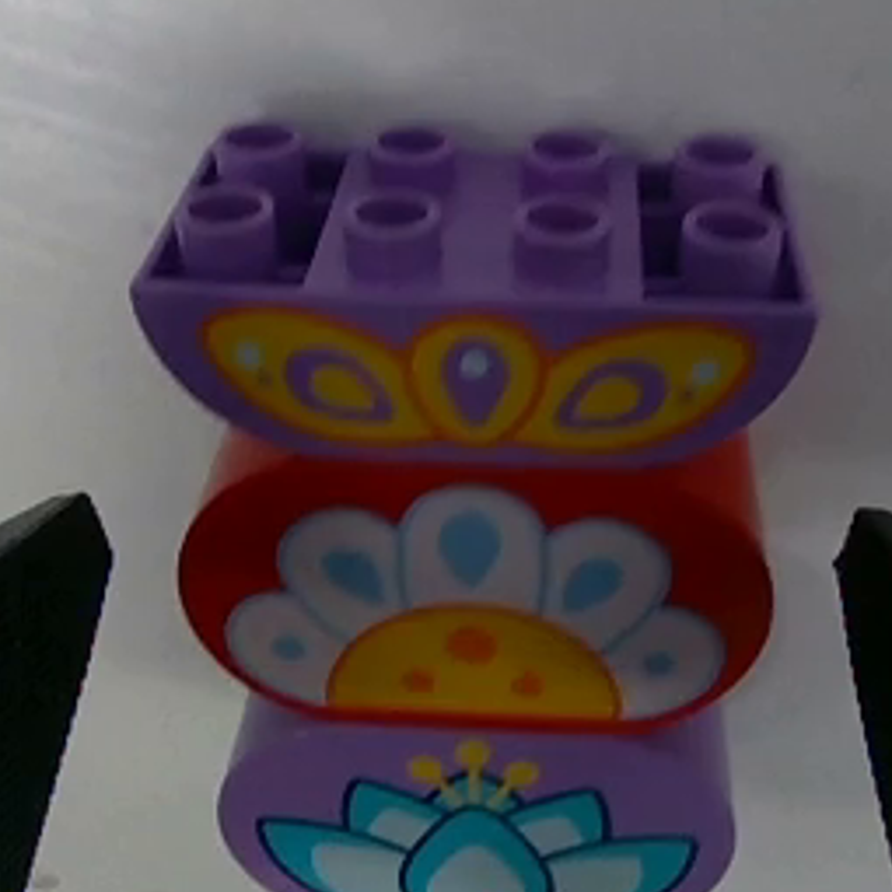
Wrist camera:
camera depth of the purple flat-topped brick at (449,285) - 12.7 cm
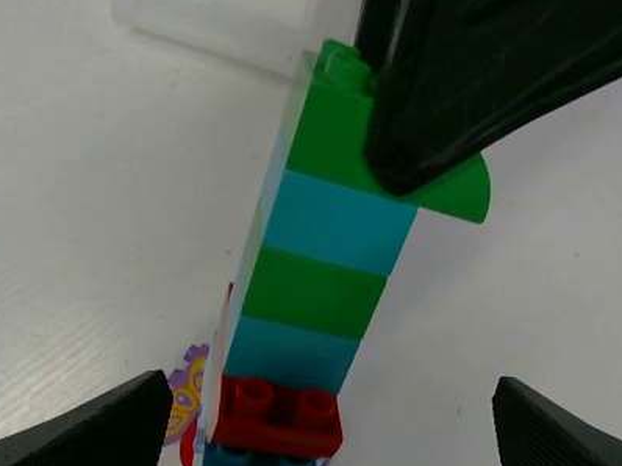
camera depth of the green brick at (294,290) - 14.3 cm
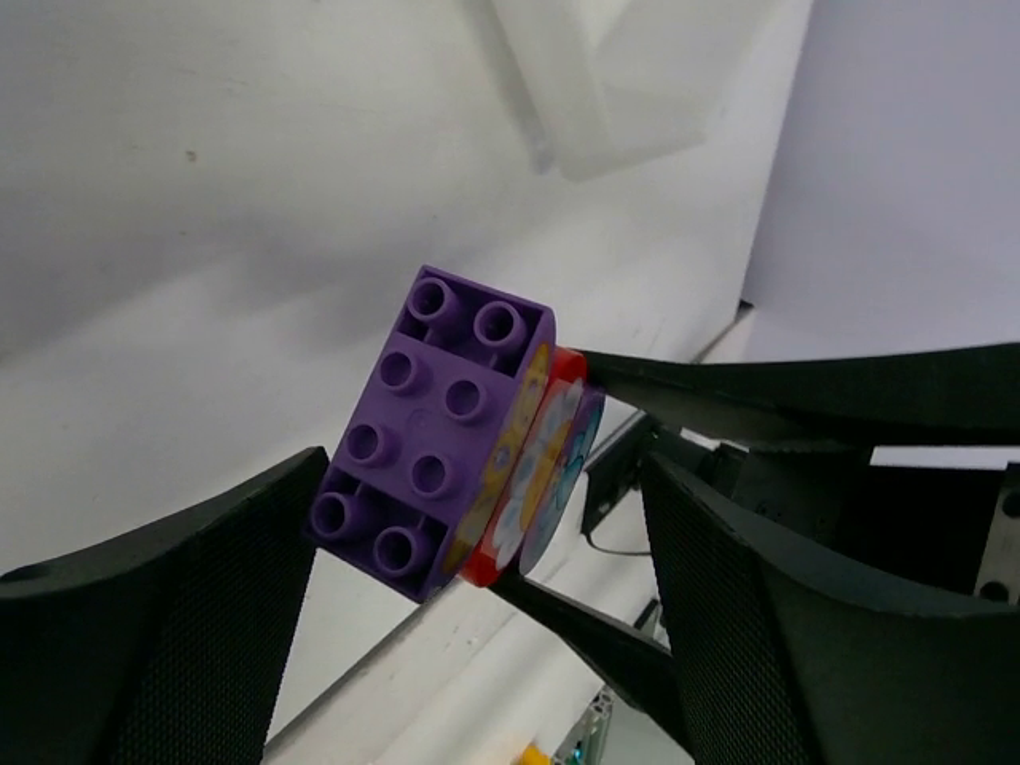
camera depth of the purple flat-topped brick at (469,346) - 12.9 cm
